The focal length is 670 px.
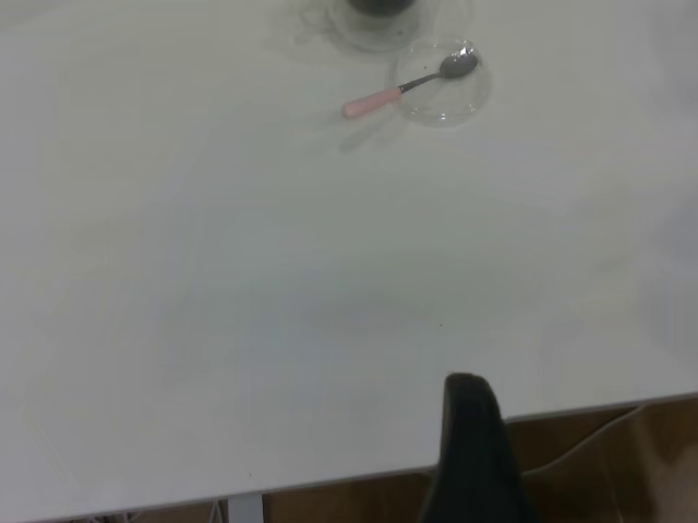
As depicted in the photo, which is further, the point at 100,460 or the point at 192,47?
the point at 192,47

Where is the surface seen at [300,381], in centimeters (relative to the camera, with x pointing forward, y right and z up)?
(48.3, -4.0, -8.2)

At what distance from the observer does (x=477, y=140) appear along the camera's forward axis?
1.846 feet

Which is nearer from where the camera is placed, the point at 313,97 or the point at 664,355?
the point at 664,355

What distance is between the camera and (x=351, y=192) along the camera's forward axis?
54.6cm

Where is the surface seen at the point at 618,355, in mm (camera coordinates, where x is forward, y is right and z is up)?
(484, 189, -62)

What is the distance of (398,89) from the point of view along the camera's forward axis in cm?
58.2

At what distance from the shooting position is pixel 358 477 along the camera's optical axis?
1.509ft

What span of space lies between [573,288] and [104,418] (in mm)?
355

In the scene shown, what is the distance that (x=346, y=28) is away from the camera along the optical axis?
618mm

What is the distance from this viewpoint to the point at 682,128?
1.835 ft

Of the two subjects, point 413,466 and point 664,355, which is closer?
point 413,466

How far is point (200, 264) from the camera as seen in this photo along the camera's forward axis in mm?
524

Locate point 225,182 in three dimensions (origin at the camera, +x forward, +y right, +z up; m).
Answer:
(0.554, -0.109, 0.072)

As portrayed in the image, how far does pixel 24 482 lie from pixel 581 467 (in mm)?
1147

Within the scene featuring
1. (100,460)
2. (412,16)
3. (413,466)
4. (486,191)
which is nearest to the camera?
(413,466)

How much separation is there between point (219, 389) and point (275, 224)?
0.138 metres

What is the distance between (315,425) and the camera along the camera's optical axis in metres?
0.470

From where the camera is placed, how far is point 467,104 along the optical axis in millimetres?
577

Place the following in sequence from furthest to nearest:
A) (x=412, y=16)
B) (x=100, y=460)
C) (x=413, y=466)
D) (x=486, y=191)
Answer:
(x=412, y=16), (x=486, y=191), (x=100, y=460), (x=413, y=466)

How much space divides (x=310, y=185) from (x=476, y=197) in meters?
0.136

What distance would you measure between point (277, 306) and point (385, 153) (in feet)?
0.529

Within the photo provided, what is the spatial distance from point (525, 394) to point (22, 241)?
0.406m
